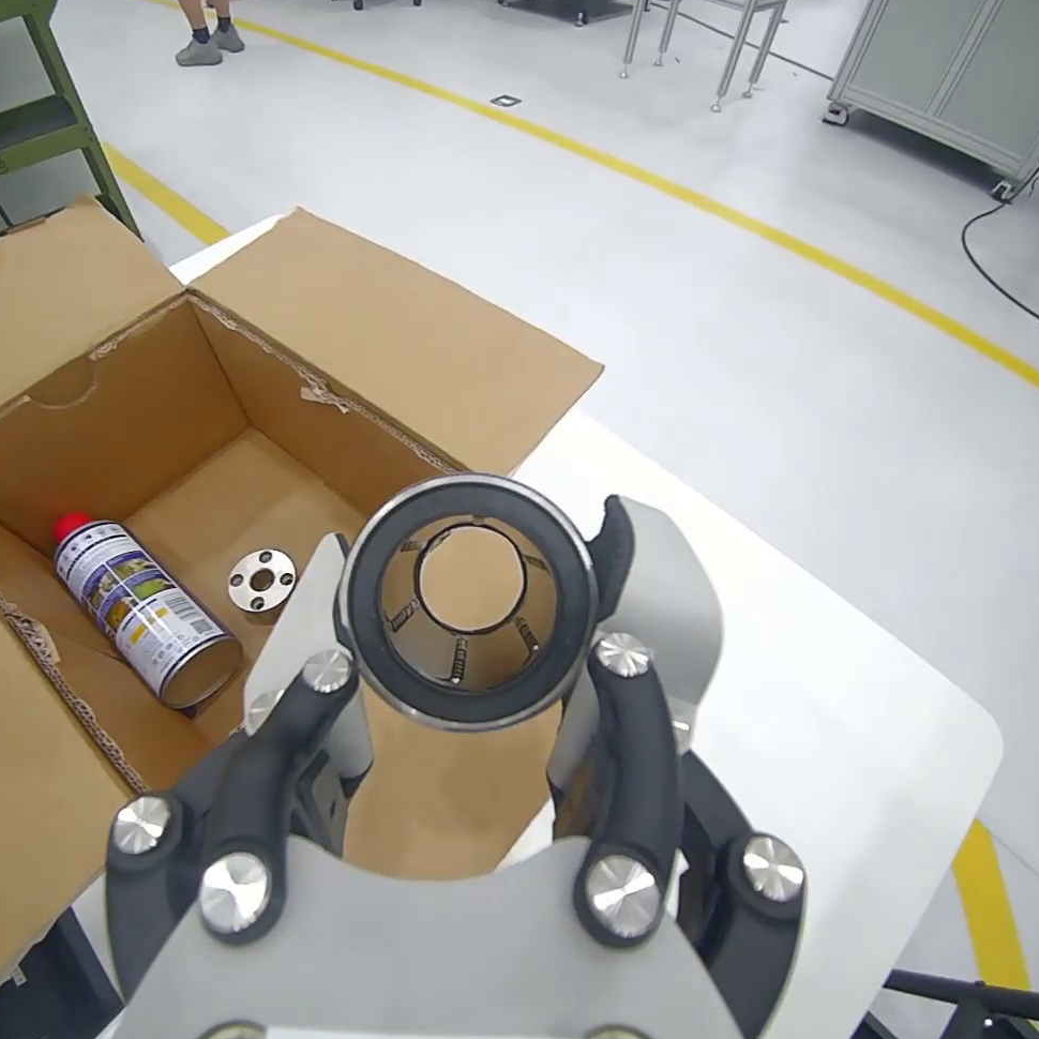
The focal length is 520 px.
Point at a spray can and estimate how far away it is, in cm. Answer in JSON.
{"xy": [137, 611], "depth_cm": 36.1}
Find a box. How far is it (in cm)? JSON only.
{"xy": [0, 683], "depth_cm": 24.7}
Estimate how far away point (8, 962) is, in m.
0.193
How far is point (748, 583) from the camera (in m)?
0.433
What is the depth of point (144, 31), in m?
2.999
